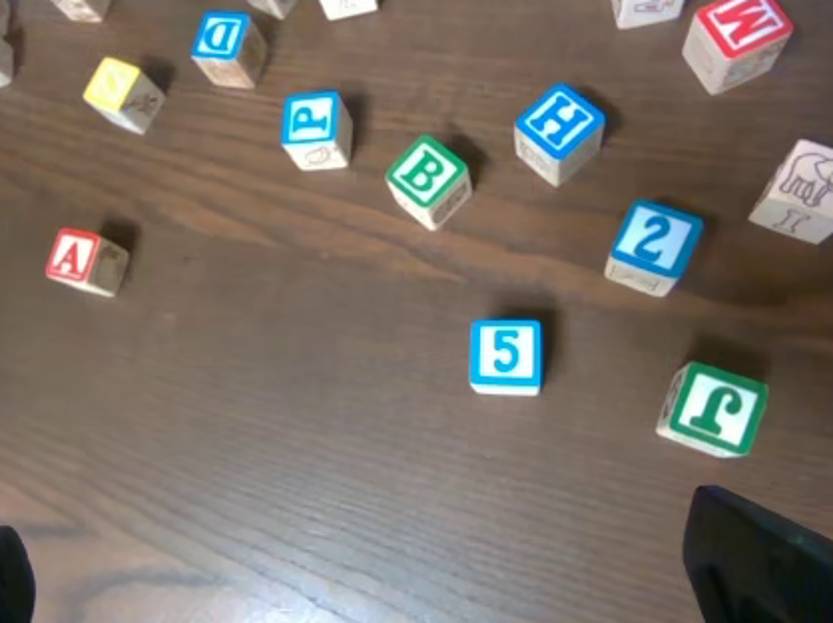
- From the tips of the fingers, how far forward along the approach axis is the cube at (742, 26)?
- 243 mm
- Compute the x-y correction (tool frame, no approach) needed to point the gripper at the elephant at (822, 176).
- Right: 198 mm, up: 18 mm
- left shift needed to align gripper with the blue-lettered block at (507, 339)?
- No
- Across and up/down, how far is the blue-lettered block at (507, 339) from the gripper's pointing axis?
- Right: 74 mm, down: 53 mm
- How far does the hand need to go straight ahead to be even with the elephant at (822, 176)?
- 193 mm
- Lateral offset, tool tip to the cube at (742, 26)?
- Right: 179 mm
